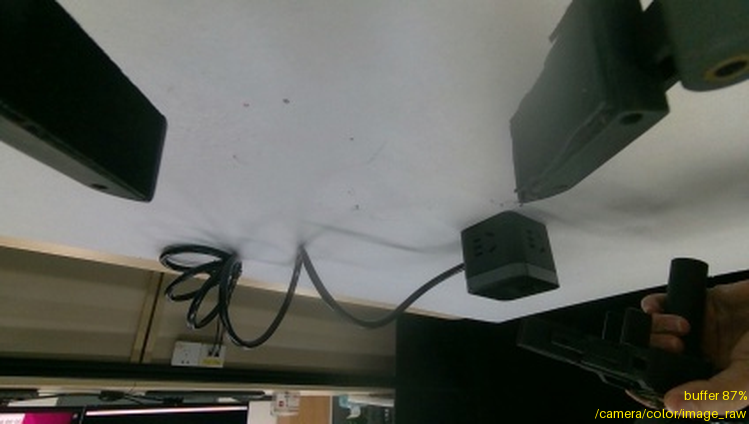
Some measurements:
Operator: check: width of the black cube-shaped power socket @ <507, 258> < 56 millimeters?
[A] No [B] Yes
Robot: [A] No
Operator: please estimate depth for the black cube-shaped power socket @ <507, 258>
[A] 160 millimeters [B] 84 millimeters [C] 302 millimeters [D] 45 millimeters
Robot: [C] 302 millimeters
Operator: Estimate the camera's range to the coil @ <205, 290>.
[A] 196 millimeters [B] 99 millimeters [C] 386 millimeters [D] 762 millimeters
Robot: [C] 386 millimeters
